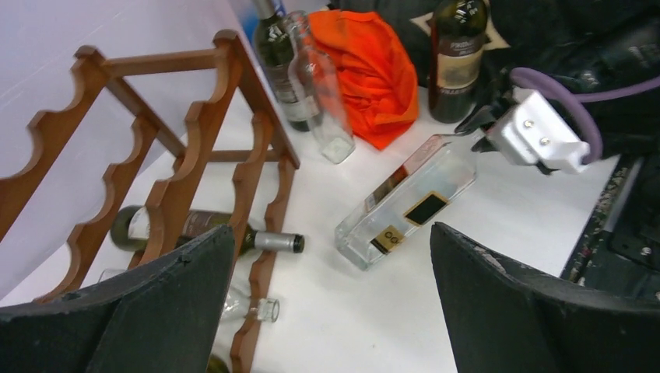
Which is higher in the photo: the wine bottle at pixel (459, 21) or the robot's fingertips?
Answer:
In the photo, the wine bottle at pixel (459, 21) appears higher than the robot's fingertips.
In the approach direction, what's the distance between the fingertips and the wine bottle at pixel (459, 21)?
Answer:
It's 36.4 cm.
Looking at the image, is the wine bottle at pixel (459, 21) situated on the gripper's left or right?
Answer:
That's right.
